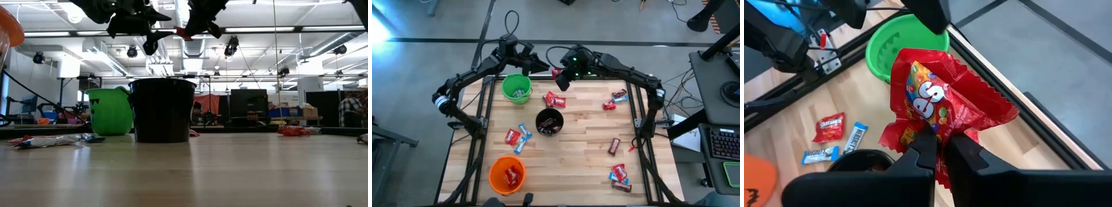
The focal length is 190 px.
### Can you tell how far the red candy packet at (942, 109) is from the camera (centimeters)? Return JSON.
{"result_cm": 9.2}

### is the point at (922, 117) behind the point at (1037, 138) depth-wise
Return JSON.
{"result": false}

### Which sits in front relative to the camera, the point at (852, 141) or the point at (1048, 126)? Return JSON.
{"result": "point at (1048, 126)"}

